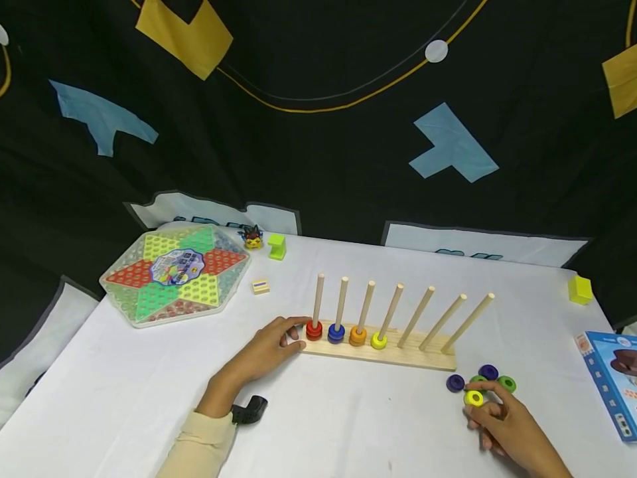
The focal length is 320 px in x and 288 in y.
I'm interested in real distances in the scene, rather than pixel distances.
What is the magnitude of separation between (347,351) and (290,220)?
1.144 ft

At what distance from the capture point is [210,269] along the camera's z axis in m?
0.675

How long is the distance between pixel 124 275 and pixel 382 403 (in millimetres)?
555

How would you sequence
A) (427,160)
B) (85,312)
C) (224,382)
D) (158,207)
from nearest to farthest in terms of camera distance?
(224,382)
(427,160)
(85,312)
(158,207)

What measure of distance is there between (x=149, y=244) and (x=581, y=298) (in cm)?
91.5

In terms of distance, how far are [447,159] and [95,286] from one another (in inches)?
27.34

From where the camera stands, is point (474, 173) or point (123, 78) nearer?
point (123, 78)

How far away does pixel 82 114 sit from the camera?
48.8cm

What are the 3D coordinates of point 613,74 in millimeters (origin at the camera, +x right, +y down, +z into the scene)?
(361, -225, 379)

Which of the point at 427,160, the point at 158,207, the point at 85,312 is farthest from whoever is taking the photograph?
the point at 158,207

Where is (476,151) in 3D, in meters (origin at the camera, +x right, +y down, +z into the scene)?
(0.253, -0.156, 0.505)

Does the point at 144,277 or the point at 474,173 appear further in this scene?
the point at 144,277

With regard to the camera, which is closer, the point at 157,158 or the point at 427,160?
the point at 427,160

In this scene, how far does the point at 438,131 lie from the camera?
0.487m

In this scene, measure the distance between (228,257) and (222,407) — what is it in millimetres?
342

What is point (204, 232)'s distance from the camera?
752 millimetres

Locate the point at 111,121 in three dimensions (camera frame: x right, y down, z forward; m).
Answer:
(-0.333, -0.211, 0.536)

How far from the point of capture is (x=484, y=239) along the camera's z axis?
0.684 m

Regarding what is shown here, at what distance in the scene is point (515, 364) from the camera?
1.824 ft

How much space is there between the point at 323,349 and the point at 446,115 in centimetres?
46.3

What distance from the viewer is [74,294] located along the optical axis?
0.582 meters

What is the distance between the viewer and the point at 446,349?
561mm

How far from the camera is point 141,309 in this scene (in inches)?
24.10
